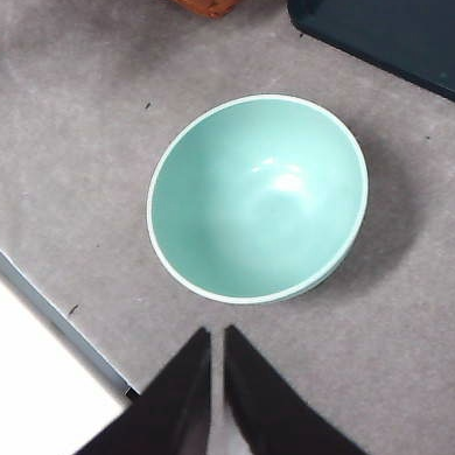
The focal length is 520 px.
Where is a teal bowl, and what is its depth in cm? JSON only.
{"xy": [258, 193], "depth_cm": 33.5}
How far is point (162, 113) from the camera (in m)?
0.387
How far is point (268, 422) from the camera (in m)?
0.080
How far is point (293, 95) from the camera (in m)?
0.357
